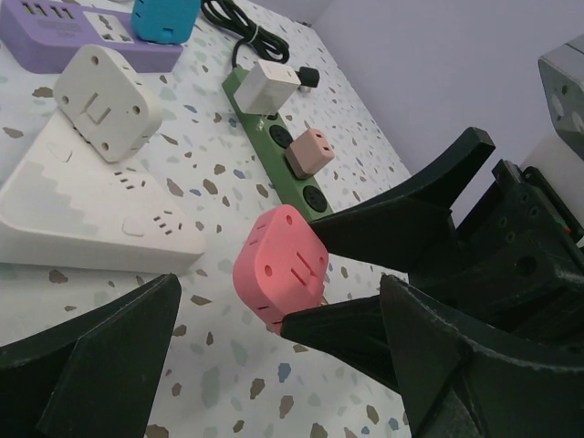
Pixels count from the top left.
Where in 3D space is the green power strip, relative to the camera? Use the camera axes x right, y down, z forward and give the answer in cm. (0.4, -3.2, 40.6)
Give me the signed offset of the pale pink adapter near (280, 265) from the camera along each of the axes x right, y down, z forward, in cm. (-0.9, 2.2, 18.6)
